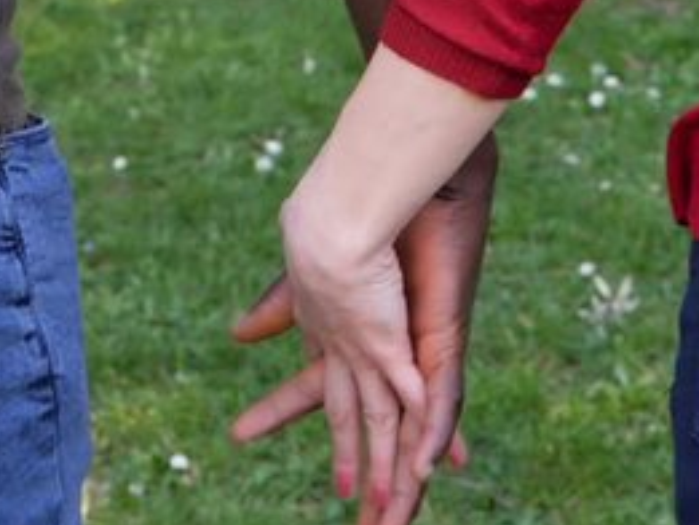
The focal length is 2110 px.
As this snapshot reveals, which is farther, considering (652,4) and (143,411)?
(652,4)

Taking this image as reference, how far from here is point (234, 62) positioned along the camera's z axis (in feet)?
20.8

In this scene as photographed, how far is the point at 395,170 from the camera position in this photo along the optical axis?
1350 millimetres

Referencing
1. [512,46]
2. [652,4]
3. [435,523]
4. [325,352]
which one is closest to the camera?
[512,46]

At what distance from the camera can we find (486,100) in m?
1.33

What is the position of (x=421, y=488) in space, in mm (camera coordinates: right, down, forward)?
(60, 186, 1733)

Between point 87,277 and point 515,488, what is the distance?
54.3 inches

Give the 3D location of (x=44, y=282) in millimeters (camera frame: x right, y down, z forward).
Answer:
(-196, 13, 1363)

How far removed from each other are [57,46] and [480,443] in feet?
10.5

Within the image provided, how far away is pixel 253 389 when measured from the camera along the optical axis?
162 inches

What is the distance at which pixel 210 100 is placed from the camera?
596 centimetres

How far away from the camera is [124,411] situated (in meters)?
4.01

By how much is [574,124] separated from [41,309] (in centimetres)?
439

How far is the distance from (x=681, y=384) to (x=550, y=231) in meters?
3.54

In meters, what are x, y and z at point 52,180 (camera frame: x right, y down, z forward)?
(-0.20, -0.05, 1.39)

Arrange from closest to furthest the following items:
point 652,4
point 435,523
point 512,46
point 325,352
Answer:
1. point 512,46
2. point 325,352
3. point 435,523
4. point 652,4

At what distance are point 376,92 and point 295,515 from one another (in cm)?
235

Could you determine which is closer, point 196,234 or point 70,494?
point 70,494

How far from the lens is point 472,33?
4.26 ft

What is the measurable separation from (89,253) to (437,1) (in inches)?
141

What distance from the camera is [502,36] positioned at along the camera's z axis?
1.30 m

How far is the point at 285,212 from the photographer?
1.46 m

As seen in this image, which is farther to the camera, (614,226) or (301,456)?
(614,226)
